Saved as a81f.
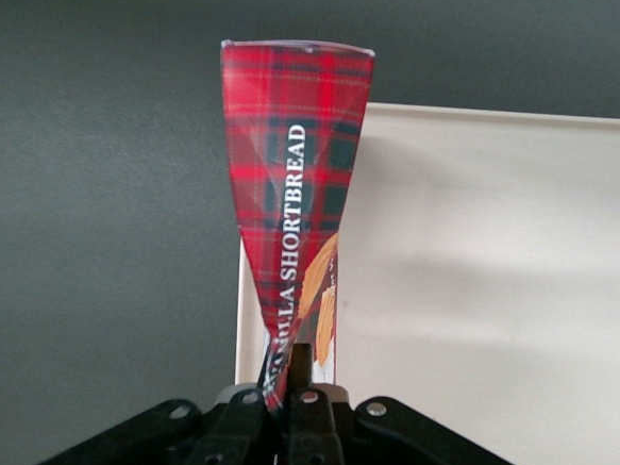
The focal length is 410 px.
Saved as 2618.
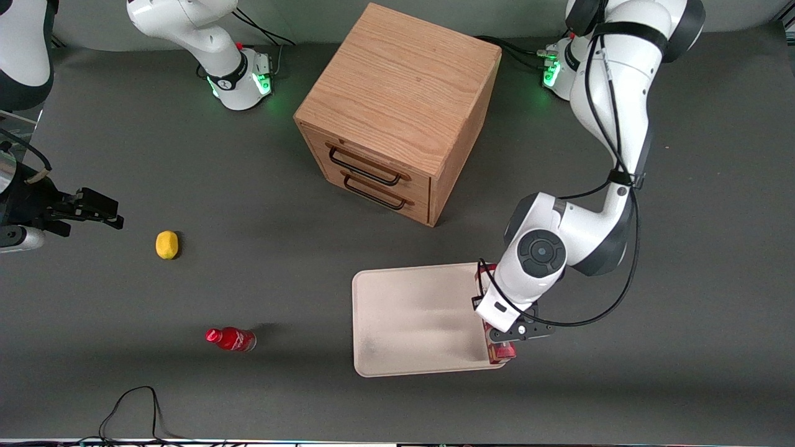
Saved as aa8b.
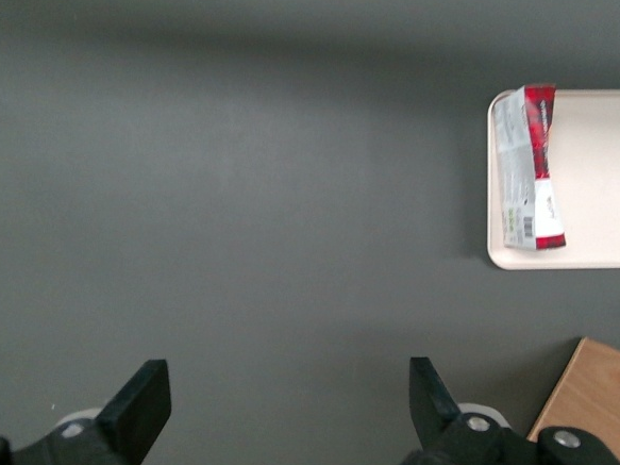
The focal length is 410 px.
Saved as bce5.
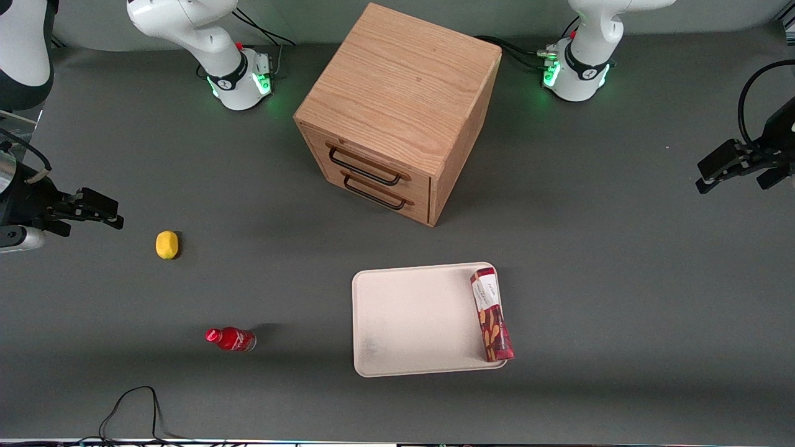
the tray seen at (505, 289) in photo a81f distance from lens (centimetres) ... 27
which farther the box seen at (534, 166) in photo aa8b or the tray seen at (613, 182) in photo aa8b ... tray
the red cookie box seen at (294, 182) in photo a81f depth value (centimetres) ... 11
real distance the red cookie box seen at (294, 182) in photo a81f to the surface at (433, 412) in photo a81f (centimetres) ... 24
